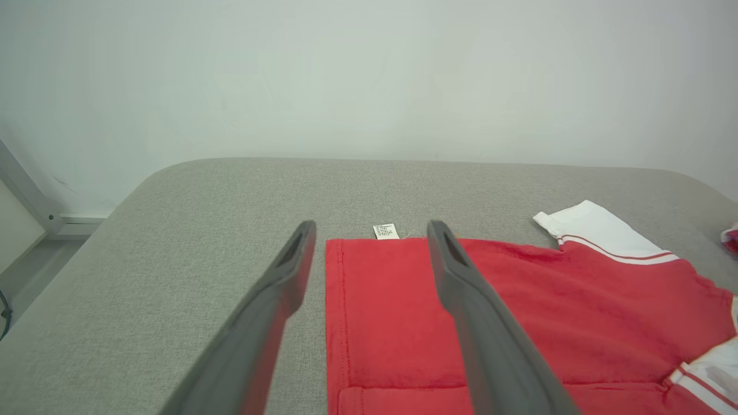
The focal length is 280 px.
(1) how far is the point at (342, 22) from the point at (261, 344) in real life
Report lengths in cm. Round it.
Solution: ~54 centimetres
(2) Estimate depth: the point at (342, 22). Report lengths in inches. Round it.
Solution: ~19 inches
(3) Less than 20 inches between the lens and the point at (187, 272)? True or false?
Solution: true
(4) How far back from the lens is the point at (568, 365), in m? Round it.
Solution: ~0.21 metres
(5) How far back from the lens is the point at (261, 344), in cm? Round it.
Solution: ~6 centimetres
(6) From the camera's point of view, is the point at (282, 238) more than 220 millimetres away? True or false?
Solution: true
